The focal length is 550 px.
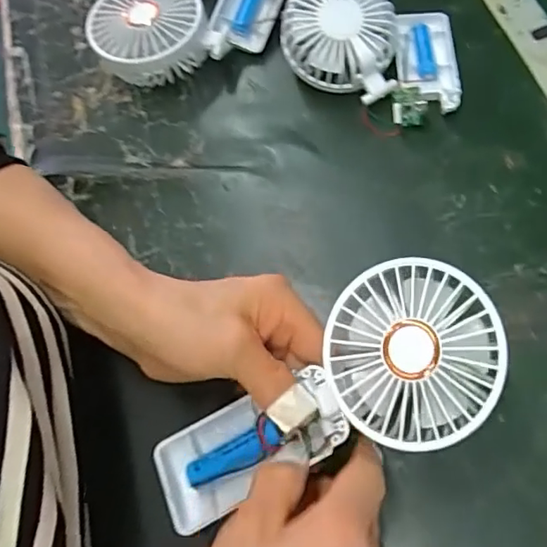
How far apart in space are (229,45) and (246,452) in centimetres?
31.3

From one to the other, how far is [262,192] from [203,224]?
1.87 inches

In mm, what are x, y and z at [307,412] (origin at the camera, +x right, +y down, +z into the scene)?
(18, 64, 280)

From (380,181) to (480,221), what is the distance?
77mm

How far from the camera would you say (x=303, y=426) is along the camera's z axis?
0.940 feet

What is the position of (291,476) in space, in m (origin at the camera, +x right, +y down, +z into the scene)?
(0.010, 0.087, 0.266)

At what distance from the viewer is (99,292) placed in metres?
0.307

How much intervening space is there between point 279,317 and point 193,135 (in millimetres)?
199

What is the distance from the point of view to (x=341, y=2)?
0.376m

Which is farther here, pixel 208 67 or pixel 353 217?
pixel 208 67

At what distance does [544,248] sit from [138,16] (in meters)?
0.353

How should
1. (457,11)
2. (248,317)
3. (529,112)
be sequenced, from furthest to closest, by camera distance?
(457,11)
(529,112)
(248,317)

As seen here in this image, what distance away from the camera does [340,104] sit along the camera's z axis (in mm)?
412

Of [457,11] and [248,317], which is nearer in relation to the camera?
[248,317]

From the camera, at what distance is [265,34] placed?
17.12 inches

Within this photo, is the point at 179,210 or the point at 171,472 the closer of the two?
the point at 171,472

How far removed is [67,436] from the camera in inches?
11.63

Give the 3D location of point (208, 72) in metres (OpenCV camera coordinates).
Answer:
(-0.054, -0.168, 0.446)

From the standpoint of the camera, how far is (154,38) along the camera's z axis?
421 mm

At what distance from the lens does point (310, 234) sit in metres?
0.392

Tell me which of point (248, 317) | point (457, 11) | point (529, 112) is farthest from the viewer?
point (457, 11)

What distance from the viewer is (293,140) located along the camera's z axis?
40.8cm

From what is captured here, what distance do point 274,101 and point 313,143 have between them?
0.056 m
